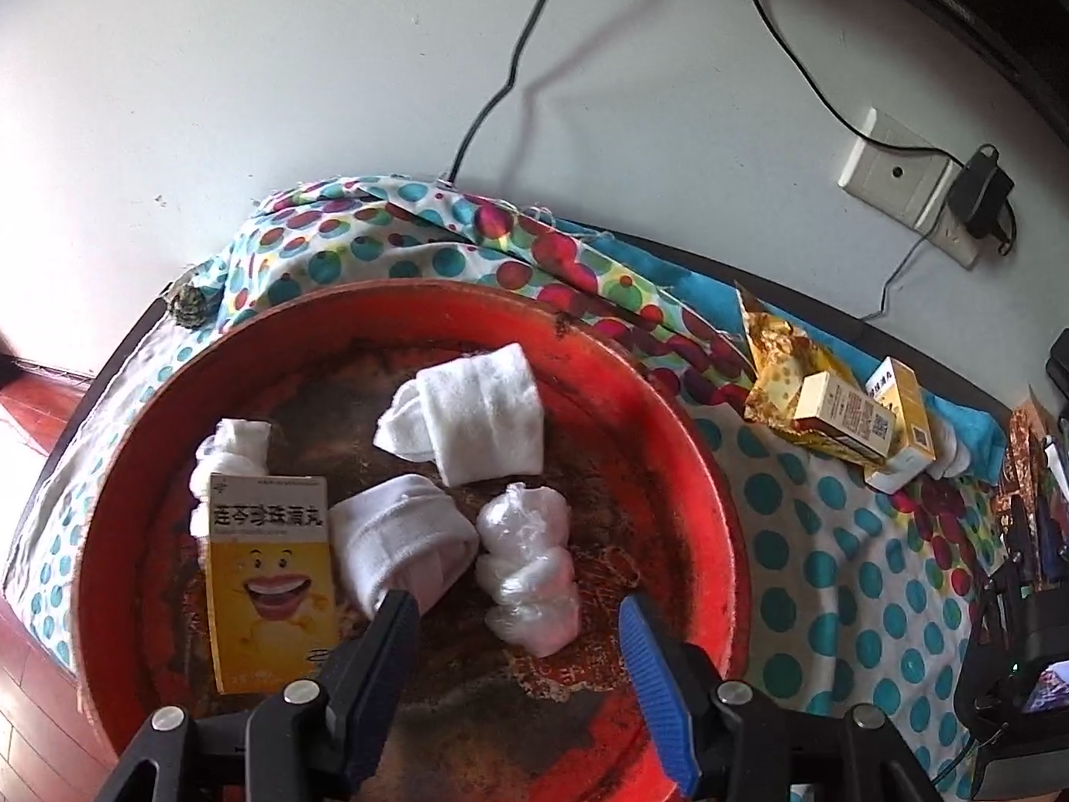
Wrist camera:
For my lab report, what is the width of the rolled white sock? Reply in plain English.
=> Best guess: 57 mm.
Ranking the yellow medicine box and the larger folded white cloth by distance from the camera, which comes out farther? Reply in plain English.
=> The larger folded white cloth.
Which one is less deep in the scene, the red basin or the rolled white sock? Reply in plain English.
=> Closer: the rolled white sock
